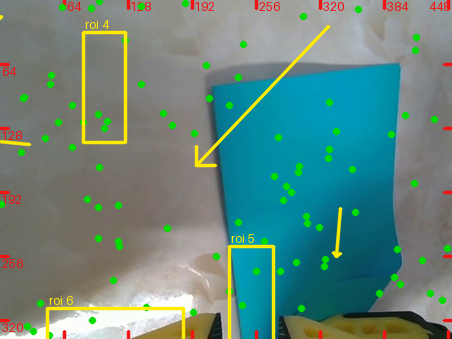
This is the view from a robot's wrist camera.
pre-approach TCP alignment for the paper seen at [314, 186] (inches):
1 to the right, then 1 up
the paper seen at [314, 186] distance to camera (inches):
6
